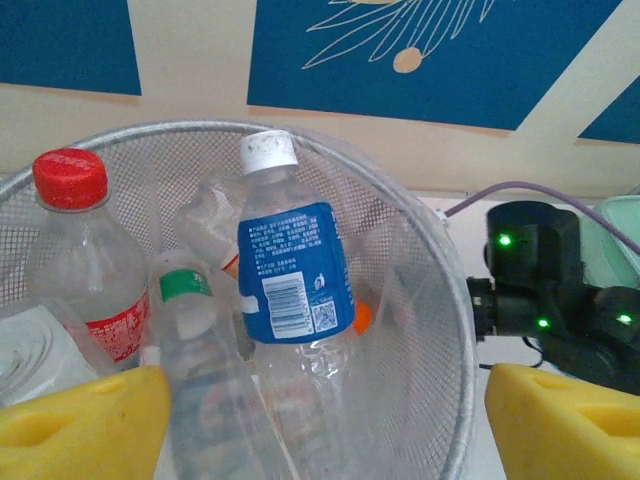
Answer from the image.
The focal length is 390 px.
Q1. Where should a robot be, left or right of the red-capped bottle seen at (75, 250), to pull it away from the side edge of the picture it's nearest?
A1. right

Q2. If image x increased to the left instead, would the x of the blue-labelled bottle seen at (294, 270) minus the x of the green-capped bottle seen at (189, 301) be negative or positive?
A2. negative

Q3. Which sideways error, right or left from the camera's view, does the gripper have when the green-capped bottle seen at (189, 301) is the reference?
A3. right

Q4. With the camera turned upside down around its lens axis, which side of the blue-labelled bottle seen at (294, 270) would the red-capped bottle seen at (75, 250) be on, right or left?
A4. right

